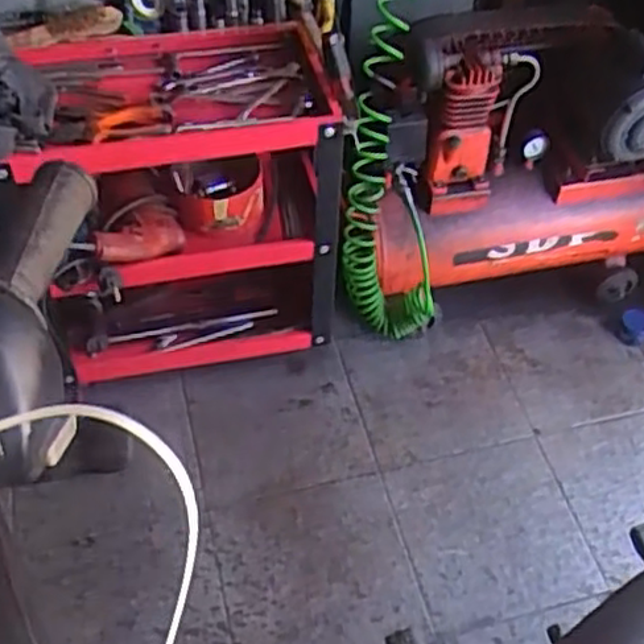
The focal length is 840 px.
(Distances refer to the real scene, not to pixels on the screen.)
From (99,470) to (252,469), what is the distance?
0.245 metres

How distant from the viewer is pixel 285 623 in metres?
1.271

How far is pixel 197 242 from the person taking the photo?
1.348 m

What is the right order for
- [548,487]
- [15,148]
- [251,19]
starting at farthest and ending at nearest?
[548,487] → [251,19] → [15,148]

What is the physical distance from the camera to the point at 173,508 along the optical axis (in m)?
1.380

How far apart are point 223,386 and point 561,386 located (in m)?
0.623

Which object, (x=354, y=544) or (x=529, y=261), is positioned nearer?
(x=354, y=544)

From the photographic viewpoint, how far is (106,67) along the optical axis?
1260mm

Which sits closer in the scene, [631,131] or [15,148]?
[15,148]

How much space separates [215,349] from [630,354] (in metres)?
0.788

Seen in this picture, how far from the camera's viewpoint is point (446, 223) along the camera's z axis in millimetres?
1445

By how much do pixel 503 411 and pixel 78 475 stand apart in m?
0.734

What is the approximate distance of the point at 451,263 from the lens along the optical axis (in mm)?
1473

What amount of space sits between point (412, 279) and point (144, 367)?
1.624 ft

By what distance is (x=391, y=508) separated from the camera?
4.564 ft

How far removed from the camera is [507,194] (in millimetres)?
1463

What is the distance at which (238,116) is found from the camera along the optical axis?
1.202 m

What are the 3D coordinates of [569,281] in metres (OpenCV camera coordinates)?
(0.493, -0.080, 1.654)

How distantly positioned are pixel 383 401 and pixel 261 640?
46.0 cm

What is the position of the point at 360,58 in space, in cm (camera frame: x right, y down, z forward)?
(6.0, -40.9, 129.7)

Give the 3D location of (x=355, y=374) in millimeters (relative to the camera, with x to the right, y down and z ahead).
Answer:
(63, 95, 1555)

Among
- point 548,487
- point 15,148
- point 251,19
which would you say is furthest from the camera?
point 548,487

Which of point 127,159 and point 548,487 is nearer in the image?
point 127,159
